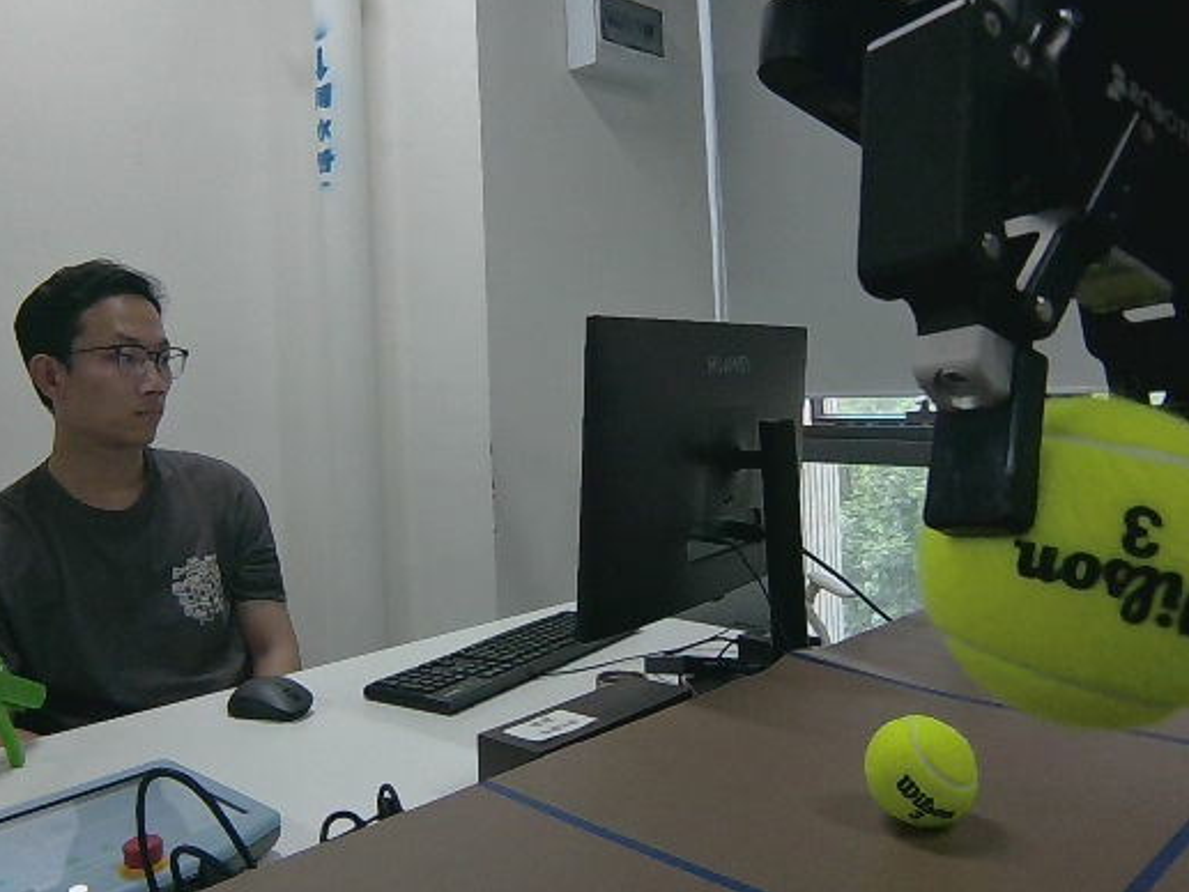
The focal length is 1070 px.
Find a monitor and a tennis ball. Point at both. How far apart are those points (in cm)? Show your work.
Monitor: at (691, 417), depth ~ 116.1 cm
Tennis ball: at (1114, 614), depth ~ 20.7 cm
Difference in the image plane ~ 3.8 cm
Depth difference = 116.1 - 20.7 = 95.4 cm
Distance = sqrt(difference in the image plane**2 + depth difference**2) = sqrt(3.8**2 + 95.4**2) = 95.5 cm
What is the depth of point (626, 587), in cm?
107.9
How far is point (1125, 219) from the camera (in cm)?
23.1
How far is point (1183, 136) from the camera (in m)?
0.25
